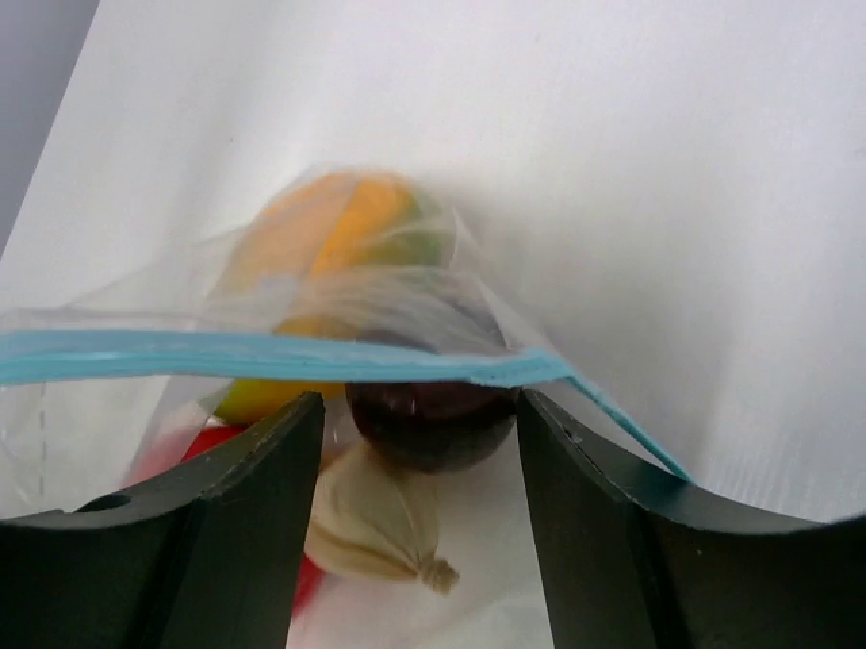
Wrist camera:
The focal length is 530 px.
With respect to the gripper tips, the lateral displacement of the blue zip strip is 0.6 inches to the left.
